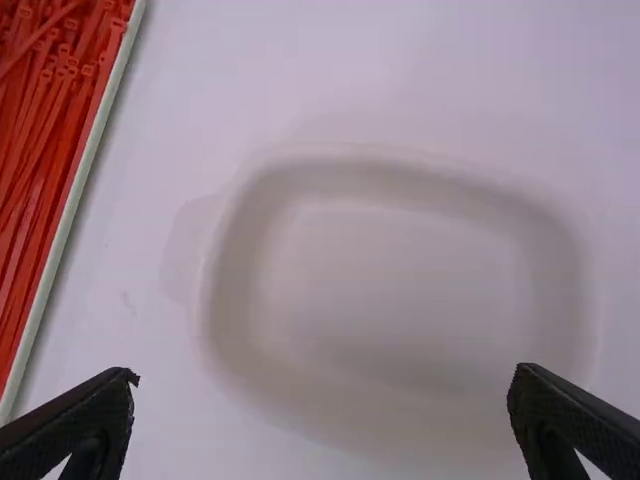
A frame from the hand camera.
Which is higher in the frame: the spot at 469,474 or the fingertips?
the fingertips
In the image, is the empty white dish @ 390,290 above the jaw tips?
yes
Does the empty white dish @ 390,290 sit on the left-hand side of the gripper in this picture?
no
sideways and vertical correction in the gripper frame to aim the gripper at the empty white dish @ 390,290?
right 39 mm, down 51 mm
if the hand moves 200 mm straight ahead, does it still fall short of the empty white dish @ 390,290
no
